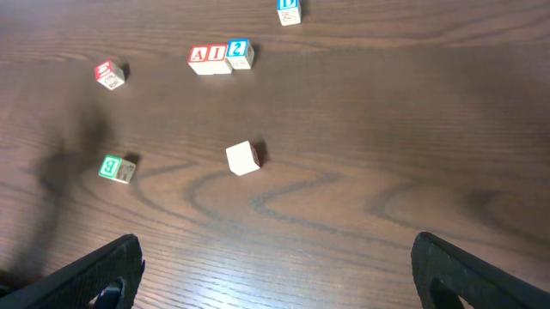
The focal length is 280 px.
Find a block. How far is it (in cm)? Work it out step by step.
Pixel: (241, 153)
Endpoints: (237, 145), (247, 172)
Span in pixels = √((247 − 237)² + (172 − 145)²) = 29 px
True span ≈ 3.7 cm
Depth = focal length × true span ÷ span in pixels = 280 × 3.7 ÷ 29 = 35.7 cm
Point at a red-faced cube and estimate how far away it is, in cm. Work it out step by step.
Pixel: (209, 63)
Endpoints: (209, 46), (210, 74)
Span in pixels = √((210 − 209)² + (74 − 46)²) = 28 px
True span ≈ 4.0 cm
Depth = focal length × true span ÷ span in pixels = 280 × 4.0 ÷ 28 = 40.0 cm
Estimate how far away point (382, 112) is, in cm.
34.2
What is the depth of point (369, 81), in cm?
35.9
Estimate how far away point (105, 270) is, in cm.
7.9
